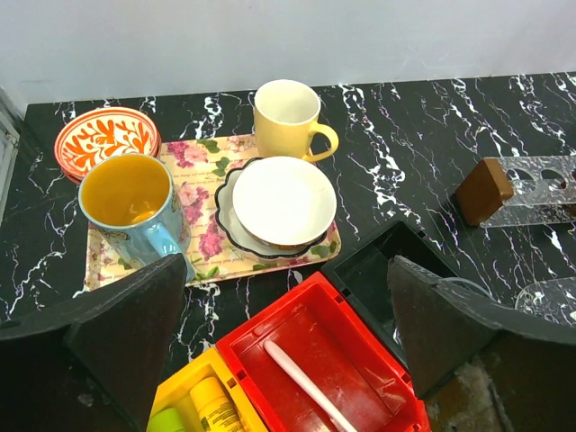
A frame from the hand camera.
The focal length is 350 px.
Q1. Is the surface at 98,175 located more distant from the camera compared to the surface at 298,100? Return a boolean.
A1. false

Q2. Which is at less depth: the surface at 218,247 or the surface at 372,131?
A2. the surface at 218,247

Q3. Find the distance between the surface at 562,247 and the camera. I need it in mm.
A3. 483mm

